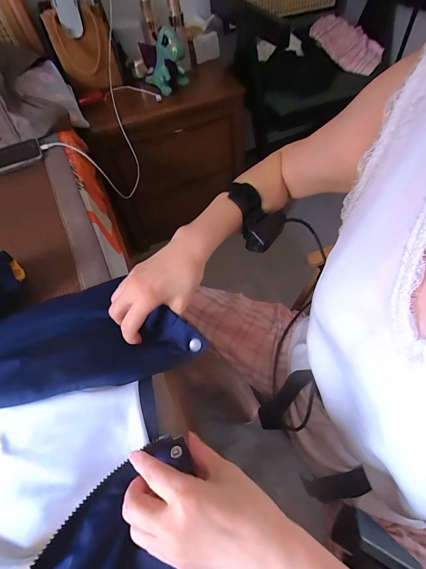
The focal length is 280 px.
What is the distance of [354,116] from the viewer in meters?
0.284

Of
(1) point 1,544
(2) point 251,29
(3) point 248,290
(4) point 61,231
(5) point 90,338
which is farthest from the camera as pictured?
(3) point 248,290

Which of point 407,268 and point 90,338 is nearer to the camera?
point 407,268

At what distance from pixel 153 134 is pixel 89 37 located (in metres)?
0.268

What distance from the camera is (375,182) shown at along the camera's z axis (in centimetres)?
24.2

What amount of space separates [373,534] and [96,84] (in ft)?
3.791

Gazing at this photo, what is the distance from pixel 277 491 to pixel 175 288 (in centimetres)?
60.4

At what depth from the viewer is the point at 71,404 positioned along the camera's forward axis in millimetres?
286

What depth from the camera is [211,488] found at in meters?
0.211

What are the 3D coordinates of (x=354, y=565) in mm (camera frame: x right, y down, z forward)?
(113, 225, 206)

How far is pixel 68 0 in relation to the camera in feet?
2.444

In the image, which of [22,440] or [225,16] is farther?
[225,16]

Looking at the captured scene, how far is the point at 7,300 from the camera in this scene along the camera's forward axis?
0.376 meters

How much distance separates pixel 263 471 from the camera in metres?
0.659

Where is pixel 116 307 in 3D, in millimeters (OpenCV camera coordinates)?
(-117, 30, 349)

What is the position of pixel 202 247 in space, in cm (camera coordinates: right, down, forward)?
(-1.1, -4.3, 34.2)

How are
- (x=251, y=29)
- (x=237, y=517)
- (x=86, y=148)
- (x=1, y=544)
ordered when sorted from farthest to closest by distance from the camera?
(x=251, y=29) > (x=86, y=148) > (x=1, y=544) > (x=237, y=517)

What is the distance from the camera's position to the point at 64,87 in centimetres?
81.8

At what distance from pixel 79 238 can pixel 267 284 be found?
128.7 cm

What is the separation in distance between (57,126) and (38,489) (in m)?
0.731

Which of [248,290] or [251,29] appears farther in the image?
[248,290]

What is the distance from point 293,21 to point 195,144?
21.89 inches

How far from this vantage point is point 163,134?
877mm
